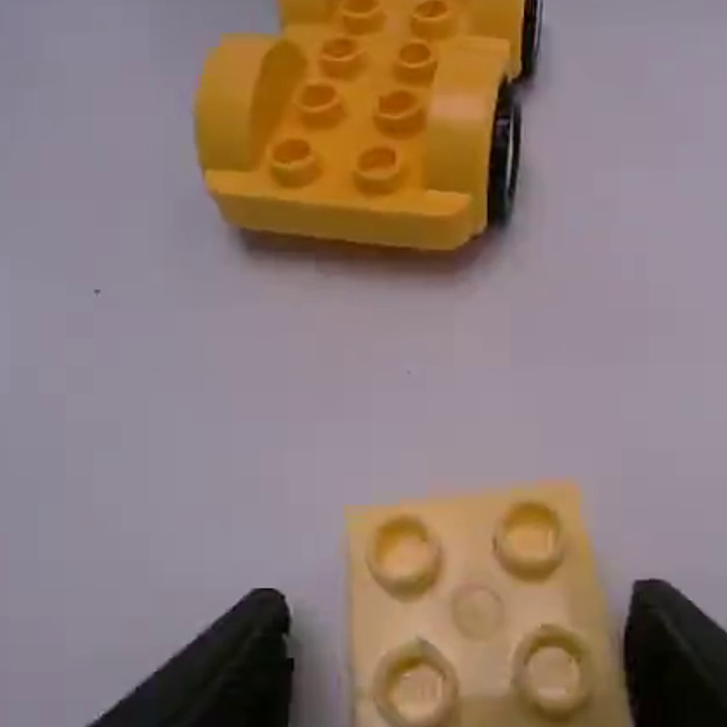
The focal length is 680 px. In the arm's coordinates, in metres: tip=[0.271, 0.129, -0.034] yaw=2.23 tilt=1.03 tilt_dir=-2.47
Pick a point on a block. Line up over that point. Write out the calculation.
Block: pixel (481, 646)
Going straight down, the gripper lands at: (461, 623)
Gap right in the image ≈ 0.003 m
Gap up in the image ≈ -0.005 m
Image right, in the arm's axes = (cos(yaw), sin(yaw)) = (cos(2.23), sin(2.23)) = (-0.612, 0.790)
Image up, in the arm's axes = (-sin(yaw), cos(yaw)) = (-0.790, -0.612)
Move = gap right × image right + gap up × image up = 0.003 × (-0.612, 0.790) + (-0.005) × (-0.790, -0.612) = (0.002, 0.005) m
Goal = tip + move = (0.271, 0.129) + (0.002, 0.005) = (0.273, 0.134) m
Distance to move = √(0.002² + 0.005²) = 0.005 m
Already lined up (within 0.02 m)? 0.005 < 0.02, so yes
